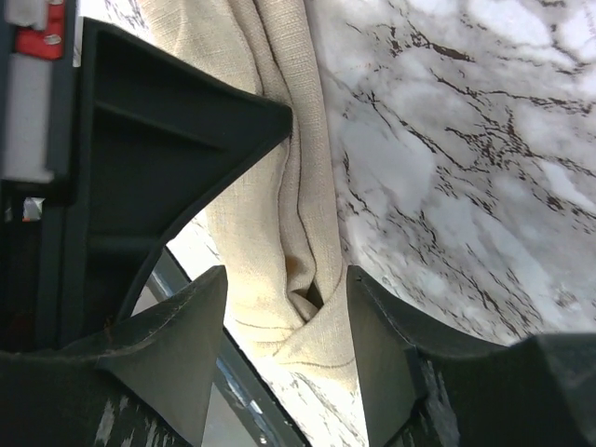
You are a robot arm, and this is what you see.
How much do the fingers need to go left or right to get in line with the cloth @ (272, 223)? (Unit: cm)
left: 0.7 centimetres
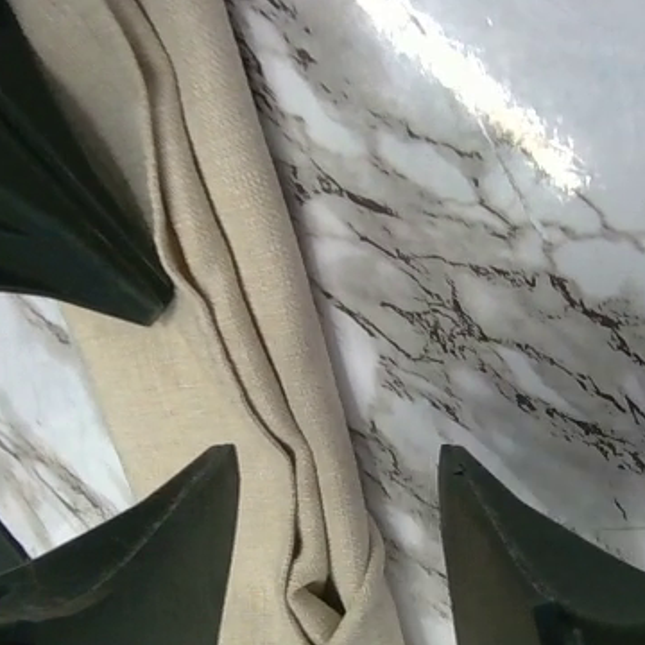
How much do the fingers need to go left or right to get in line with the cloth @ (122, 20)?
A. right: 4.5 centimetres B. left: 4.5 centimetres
B
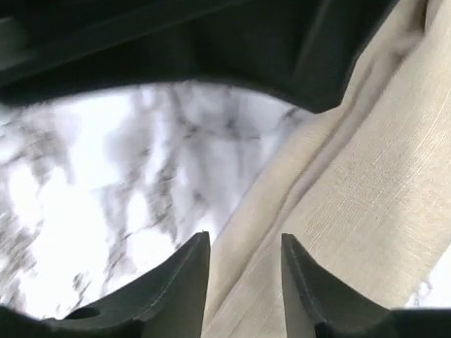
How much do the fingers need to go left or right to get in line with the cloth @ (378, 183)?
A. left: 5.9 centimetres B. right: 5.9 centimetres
B
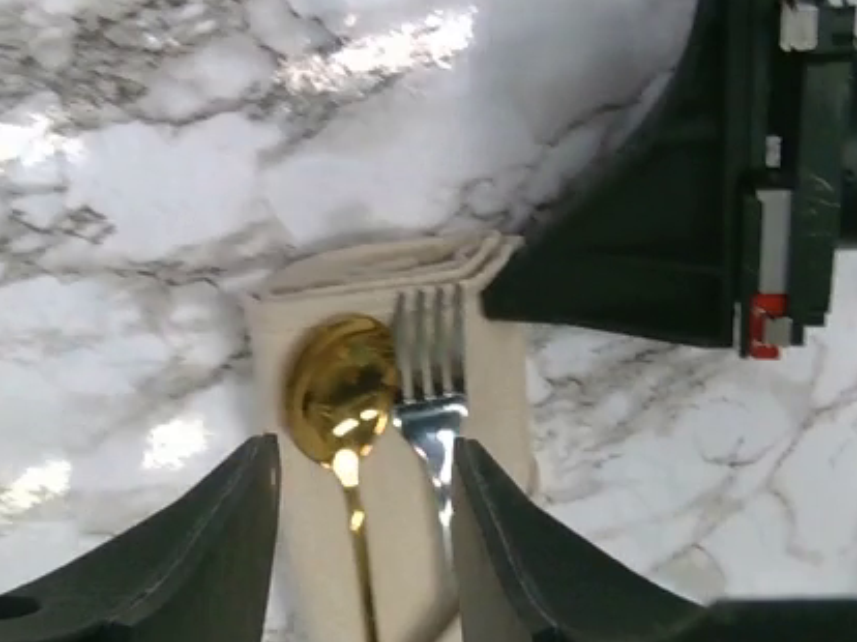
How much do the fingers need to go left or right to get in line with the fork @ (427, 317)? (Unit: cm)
right: 1.6 centimetres
